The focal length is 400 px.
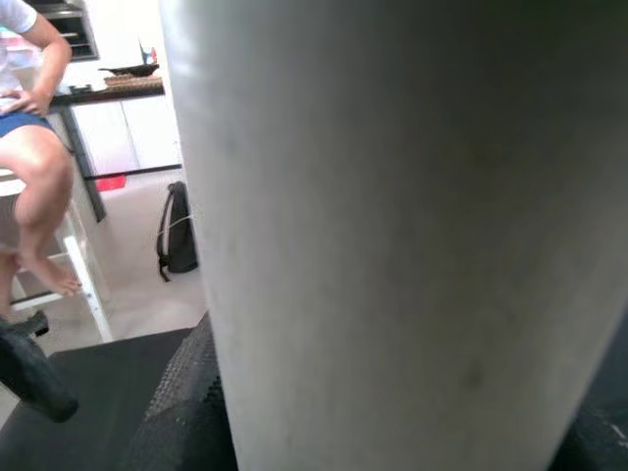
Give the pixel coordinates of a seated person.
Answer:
(34,147)

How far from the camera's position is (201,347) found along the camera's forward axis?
0.07 meters

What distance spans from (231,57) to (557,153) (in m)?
0.04

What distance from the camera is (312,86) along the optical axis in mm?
42

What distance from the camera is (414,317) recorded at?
0.159 feet

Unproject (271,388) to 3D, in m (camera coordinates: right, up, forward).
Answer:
(-0.006, -0.023, 0.059)

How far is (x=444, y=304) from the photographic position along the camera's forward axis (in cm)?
4.7

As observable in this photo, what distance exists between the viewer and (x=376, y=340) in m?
0.05

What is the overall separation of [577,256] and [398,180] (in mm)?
24

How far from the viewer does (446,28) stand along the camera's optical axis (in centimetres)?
3.8

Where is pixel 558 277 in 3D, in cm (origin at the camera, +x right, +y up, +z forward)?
(2.9, -0.6, 4.7)

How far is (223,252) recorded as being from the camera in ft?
0.18

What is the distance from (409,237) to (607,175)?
0.074 feet

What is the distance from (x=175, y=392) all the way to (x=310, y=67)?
2.09 inches

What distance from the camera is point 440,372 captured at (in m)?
0.05
